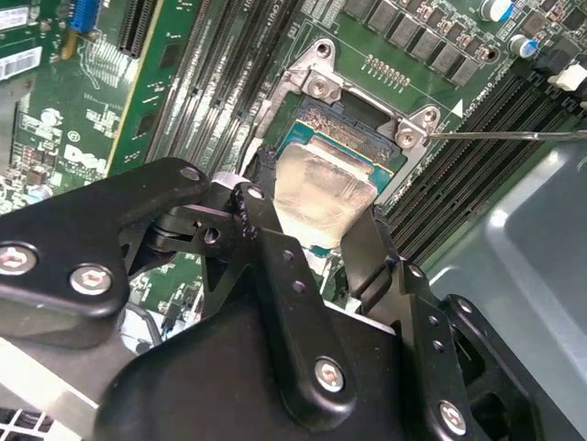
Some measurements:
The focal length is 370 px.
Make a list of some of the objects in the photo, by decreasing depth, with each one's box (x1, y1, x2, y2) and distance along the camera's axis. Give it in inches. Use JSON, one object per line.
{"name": "cylindrical capacitor", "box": [27, 185, 53, 204], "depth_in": 7.3}
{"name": "black expansion slot", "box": [387, 63, 584, 265], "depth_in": 7.1}
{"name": "gray metal panel", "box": [427, 143, 587, 437], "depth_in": 6.5}
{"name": "green motherboard", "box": [0, 0, 587, 311], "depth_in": 6.1}
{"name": "cylindrical capacitor", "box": [508, 34, 538, 59], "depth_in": 5.5}
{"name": "white plastic connector", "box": [548, 64, 587, 92], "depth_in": 5.4}
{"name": "black expansion slot", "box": [118, 0, 157, 59], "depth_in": 5.2}
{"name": "metal lever rod", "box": [427, 130, 587, 141], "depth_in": 4.3}

